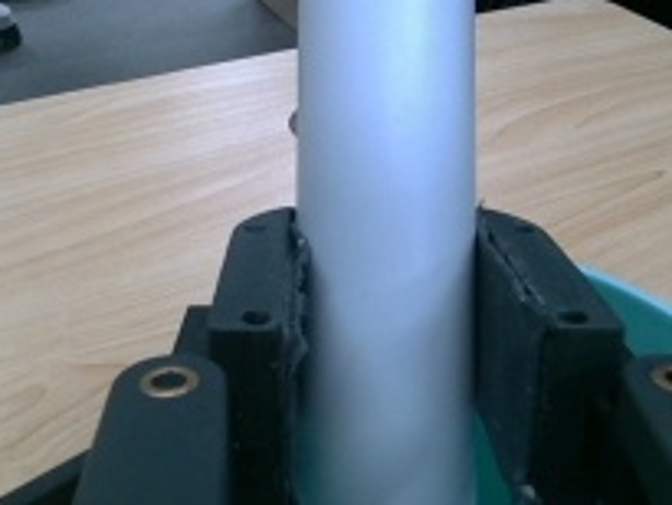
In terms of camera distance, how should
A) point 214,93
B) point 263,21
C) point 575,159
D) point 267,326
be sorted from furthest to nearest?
point 263,21 > point 214,93 > point 575,159 > point 267,326

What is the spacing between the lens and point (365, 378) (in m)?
0.091

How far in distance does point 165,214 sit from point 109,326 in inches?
2.44

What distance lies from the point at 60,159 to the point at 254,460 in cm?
26.5

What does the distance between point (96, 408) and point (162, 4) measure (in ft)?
6.013

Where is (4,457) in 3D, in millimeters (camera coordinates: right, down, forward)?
(-93, 57, 197)

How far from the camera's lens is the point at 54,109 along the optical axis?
340mm

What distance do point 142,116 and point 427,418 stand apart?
0.282 metres

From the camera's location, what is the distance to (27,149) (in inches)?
12.30

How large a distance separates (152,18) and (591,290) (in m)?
1.883

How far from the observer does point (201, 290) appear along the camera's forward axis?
252 millimetres

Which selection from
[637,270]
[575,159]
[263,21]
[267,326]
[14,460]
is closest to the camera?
[267,326]

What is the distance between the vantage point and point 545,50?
0.418 meters

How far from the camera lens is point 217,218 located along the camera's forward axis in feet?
0.926

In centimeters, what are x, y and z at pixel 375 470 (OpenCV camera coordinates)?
(0.5, 2.7, 9.1)

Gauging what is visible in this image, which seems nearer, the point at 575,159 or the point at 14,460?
the point at 14,460

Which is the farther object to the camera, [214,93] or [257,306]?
[214,93]

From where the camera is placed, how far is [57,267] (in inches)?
10.10

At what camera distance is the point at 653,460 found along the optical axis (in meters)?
0.063

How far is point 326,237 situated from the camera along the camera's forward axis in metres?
0.093

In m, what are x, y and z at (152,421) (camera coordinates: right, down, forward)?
(-0.017, 0.015, 0.064)

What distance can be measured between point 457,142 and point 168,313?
169 millimetres

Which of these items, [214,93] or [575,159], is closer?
[575,159]
